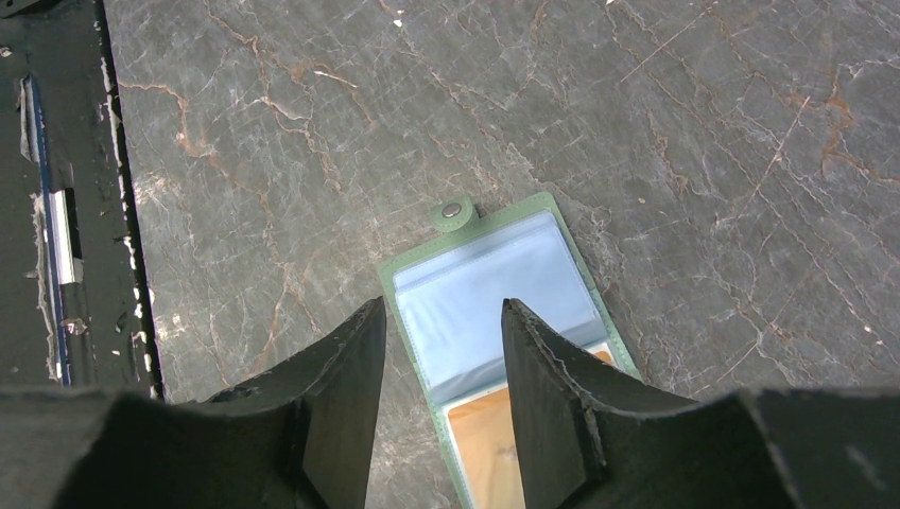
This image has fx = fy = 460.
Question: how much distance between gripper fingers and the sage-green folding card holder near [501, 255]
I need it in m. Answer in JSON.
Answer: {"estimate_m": 0.096}

